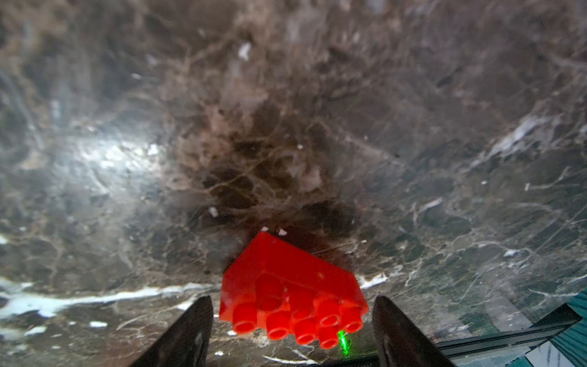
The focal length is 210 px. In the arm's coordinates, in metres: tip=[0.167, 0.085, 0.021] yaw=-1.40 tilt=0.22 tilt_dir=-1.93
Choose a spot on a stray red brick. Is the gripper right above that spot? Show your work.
Stray red brick: at (286, 279)
Going straight down, the gripper lands at: (292, 305)
Error right in the picture ~ -0.003 m
Error up in the picture ~ 0.023 m
Picture right, in the arm's axes = (cos(yaw), sin(yaw)) = (cos(-1.40), sin(-1.40)) = (0.170, -0.985)
Picture up, in the arm's axes = (-sin(yaw), cos(yaw)) = (0.985, 0.170)
Move = error right * picture right + error up * picture up = -0.003 * (0.170, -0.985) + 0.023 * (0.985, 0.170) = (0.022, 0.007) m
Goal = tip + move = (0.167, 0.085) + (0.022, 0.007) = (0.189, 0.092) m
Length of the move = sqrt(0.022**2 + 0.007**2) = 0.023 m
Lined up (within 0.02 m)? 0.023 >= 0.02, so no
